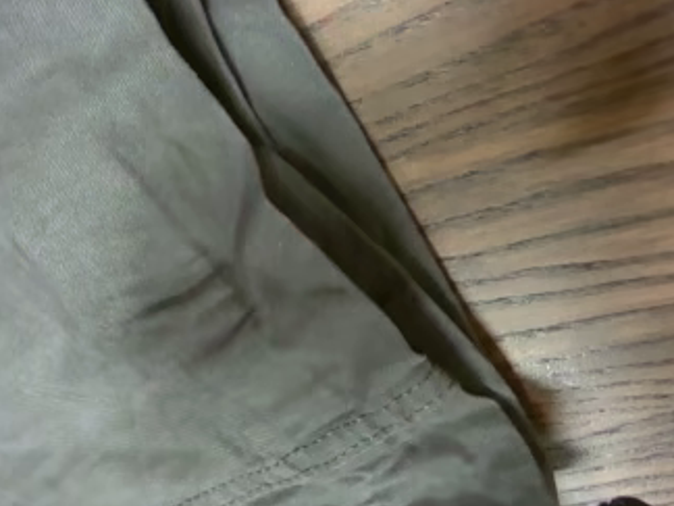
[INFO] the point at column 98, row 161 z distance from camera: 5.9 inches.
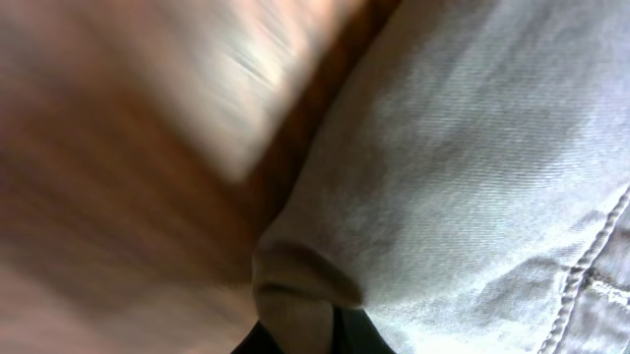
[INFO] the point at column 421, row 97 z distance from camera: 3.1 inches.
